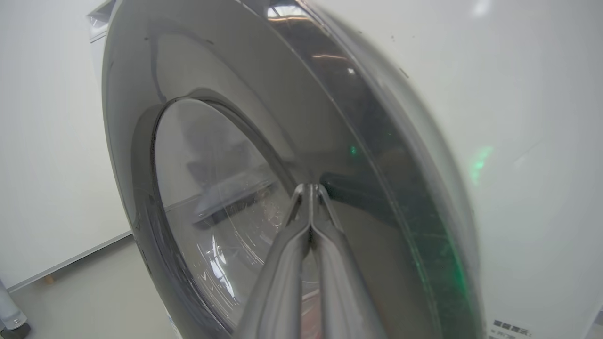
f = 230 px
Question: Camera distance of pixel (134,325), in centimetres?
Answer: 65.9 cm

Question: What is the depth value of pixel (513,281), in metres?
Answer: 0.132 m

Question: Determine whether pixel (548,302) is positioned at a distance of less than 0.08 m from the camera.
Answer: Nope

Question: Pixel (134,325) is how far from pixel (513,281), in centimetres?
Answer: 88.3 cm

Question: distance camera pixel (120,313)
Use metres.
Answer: 0.699 m

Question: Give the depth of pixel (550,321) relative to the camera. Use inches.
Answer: 4.9 in

